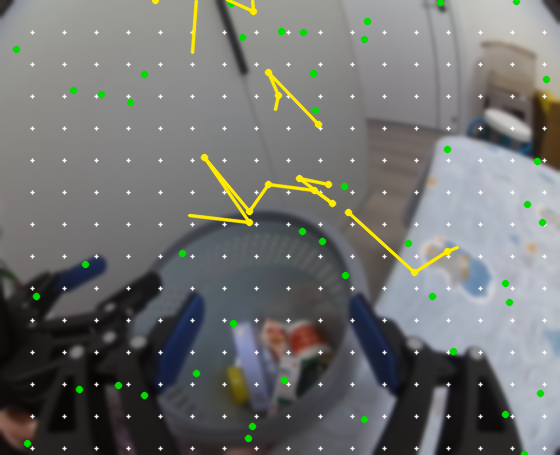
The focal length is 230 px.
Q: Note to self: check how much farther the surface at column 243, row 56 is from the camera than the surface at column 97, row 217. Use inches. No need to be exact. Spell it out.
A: three inches
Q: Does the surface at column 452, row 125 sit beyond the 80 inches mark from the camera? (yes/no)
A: no
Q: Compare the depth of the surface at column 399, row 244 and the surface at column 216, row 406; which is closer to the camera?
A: the surface at column 216, row 406
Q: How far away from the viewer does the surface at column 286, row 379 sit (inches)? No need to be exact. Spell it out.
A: eleven inches
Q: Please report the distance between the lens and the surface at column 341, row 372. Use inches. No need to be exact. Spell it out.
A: five inches
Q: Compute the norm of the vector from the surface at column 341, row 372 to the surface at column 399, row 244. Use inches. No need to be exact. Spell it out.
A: thirty inches
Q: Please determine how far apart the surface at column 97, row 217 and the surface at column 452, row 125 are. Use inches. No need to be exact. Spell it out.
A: seventy-five inches
